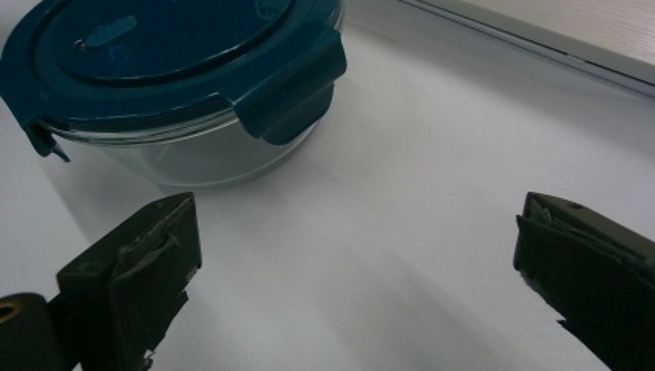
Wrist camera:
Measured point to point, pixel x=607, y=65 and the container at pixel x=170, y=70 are 8.8 in apart.
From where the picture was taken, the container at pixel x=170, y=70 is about 4.6 in away.
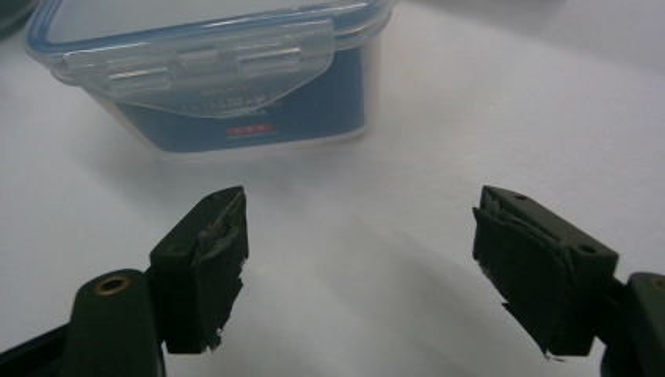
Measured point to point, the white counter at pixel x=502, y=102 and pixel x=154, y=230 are 6.7 in apart.
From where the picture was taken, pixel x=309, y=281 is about 5.2 in away.
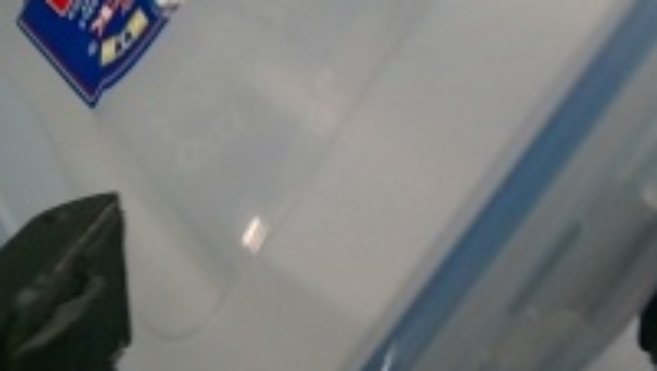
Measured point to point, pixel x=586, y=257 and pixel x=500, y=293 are 0.5 in apart.
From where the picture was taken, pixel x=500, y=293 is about 3.2 in away.
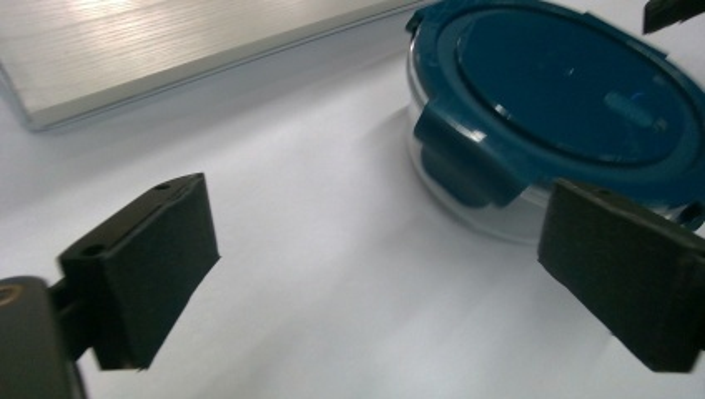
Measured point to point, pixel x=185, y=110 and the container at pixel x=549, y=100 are 7.7 in apart.
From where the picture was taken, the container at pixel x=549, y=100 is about 6.2 in away.
